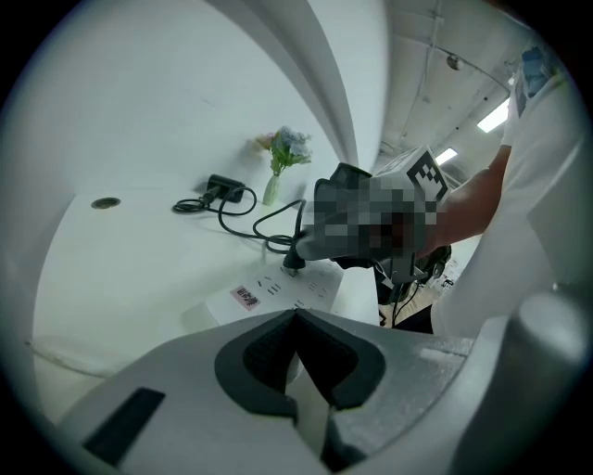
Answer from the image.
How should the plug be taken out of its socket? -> Grip the plug body firmly and pull it straight out, rather than tugging on the cord.
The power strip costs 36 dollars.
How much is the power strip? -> 36 dollars
distance from camera to the pink label near x=246, y=295? Report lengths in cm. Answer in JSON. -> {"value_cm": 12.2}
Is the power strip near x=309, y=286 less than 11 cm from the camera? Answer in JSON. -> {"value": false}
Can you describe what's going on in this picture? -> A wide-angle view over a gripper's dark jaws shows a white surface with a power strip, a black adapter with a cable and a small bunch of flowers, while a person in a white top reaches in from the right.
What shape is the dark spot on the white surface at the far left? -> Round, looking like an oval
